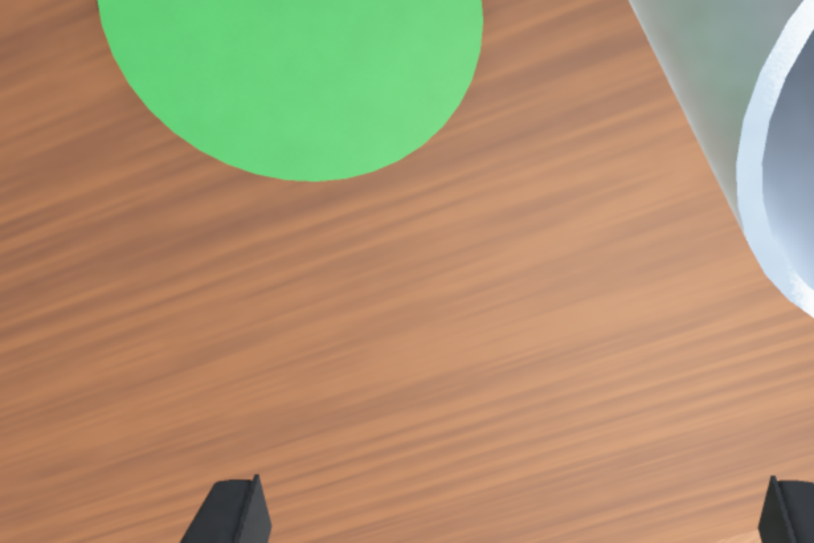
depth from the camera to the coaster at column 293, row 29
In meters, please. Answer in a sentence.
Along the camera's viewing axis, the coaster at column 293, row 29 is 0.202 metres out.

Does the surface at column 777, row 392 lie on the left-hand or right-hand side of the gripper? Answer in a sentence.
The side of the gripper that the surface at column 777, row 392 is on is the right.

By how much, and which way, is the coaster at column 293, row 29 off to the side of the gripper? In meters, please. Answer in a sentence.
The left-right offset of the coaster at column 293, row 29 with respect to the end effector is 0.052 metres to the left.

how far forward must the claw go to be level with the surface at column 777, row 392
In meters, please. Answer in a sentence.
Looking down the gripper's axis, the fingertips are behind the surface at column 777, row 392 by 0.120 metres.

